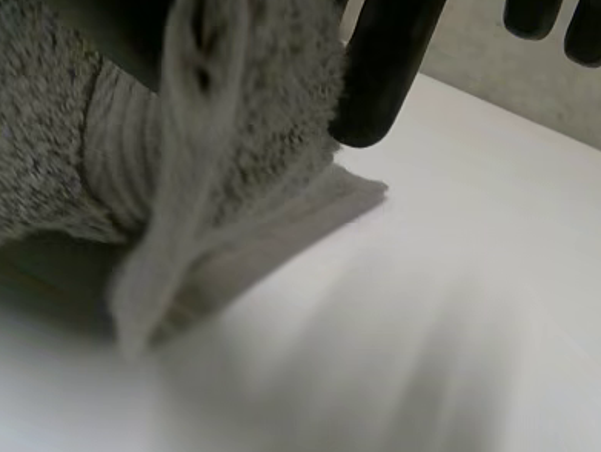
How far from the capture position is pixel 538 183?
0.523 m

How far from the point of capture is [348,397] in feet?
0.965

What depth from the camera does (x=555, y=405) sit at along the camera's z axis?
315 mm

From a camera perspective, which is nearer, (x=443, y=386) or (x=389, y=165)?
(x=443, y=386)

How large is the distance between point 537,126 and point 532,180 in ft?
0.526

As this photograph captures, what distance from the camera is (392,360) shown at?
316mm

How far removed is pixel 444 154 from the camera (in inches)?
20.64

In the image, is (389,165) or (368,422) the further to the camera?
(389,165)

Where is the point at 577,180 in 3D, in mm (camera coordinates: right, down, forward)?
(264, -43, 556)

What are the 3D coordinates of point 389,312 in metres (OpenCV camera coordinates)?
(0.051, 0.049, 0.342)

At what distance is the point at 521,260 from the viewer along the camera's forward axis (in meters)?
0.412

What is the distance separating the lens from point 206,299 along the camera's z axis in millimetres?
320

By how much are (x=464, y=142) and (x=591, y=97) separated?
0.192 meters

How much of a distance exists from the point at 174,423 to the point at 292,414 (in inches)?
2.05

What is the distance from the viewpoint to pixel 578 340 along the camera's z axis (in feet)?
1.175

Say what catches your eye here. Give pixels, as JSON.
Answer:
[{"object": "cloth", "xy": [222, 74]}]

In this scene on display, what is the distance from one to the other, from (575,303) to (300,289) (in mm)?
187
